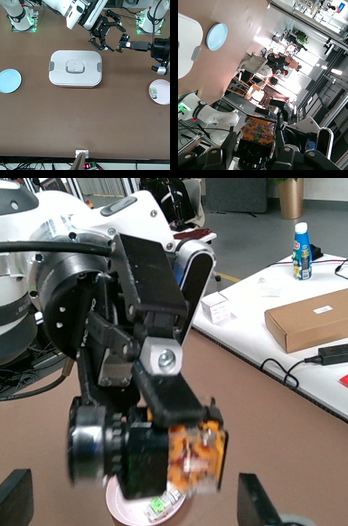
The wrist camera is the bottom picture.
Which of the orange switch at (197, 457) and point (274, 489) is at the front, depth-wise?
orange switch at (197, 457)
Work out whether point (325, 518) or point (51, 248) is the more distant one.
point (325, 518)
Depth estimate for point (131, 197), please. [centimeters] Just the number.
30.8
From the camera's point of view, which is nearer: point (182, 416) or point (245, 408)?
point (182, 416)
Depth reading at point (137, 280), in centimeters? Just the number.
21.7
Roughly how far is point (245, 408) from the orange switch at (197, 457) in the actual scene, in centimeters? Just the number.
73.5
